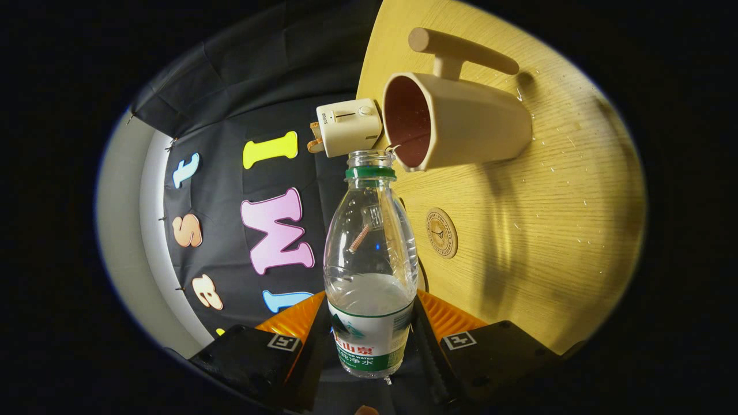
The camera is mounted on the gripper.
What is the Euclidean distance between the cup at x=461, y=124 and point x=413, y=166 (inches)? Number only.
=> 1.9
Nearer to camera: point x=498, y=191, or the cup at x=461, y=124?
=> cup at x=461, y=124
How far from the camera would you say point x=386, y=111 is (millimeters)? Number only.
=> 138
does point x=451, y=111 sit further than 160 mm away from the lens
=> no
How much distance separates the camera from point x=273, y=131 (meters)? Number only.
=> 0.765
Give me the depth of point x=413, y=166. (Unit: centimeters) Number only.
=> 12.2
